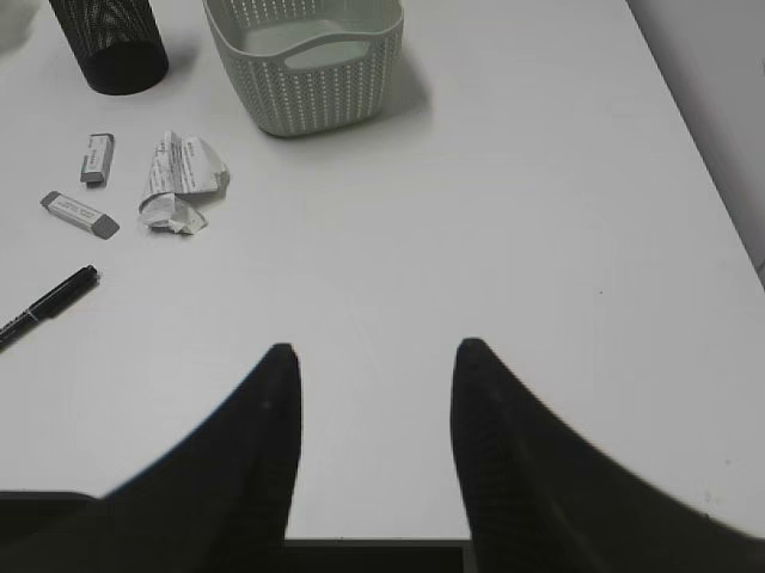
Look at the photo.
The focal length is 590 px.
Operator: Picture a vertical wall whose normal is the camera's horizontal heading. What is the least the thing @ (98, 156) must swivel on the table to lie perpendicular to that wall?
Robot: 6 degrees.
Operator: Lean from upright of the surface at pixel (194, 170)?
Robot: 63 degrees.
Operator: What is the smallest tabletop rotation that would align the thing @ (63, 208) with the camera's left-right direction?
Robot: 28 degrees.
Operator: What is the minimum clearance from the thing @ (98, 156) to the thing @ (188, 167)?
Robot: 0.055 meters.
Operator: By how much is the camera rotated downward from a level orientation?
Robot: 55 degrees.
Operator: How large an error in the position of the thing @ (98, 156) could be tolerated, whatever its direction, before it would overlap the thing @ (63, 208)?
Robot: 0.018 meters.
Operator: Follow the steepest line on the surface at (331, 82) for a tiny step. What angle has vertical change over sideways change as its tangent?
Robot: 83 degrees.
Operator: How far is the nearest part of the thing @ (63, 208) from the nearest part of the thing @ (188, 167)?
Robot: 0.023 meters.
